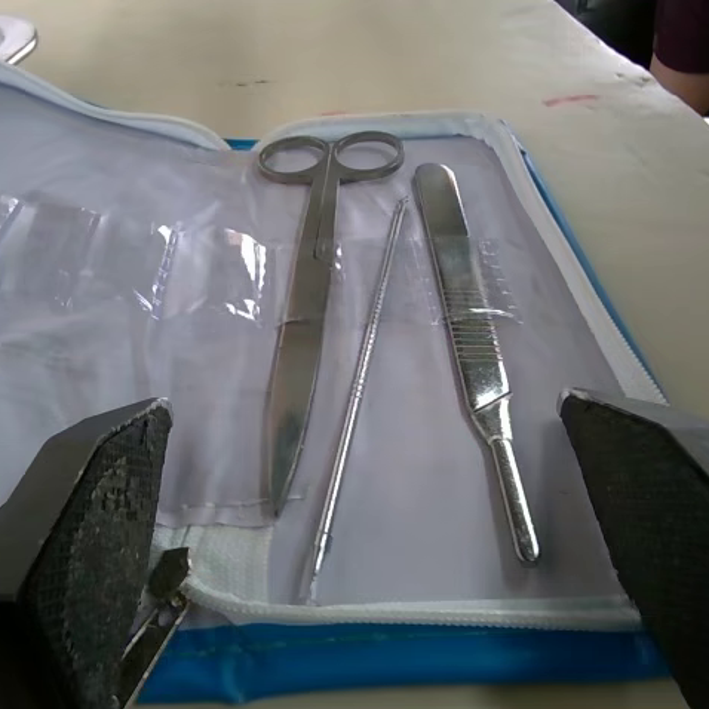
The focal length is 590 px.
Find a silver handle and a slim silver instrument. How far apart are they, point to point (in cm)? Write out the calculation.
Silver handle: pixel (512, 490), depth ≈ 9.4 cm
Slim silver instrument: pixel (473, 334), depth ≈ 11.9 cm
Offset across the image ≈ 2.6 cm
Depth offset = 11.9 - 9.4 = 2.5 cm
Straight-line distance = sqrt(offset across the image^2 + depth offset^2) = sqrt(2.6^2 + 2.5^2) = 3.6 cm
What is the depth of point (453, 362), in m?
0.12
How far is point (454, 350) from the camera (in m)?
0.12
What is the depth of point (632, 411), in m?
0.08
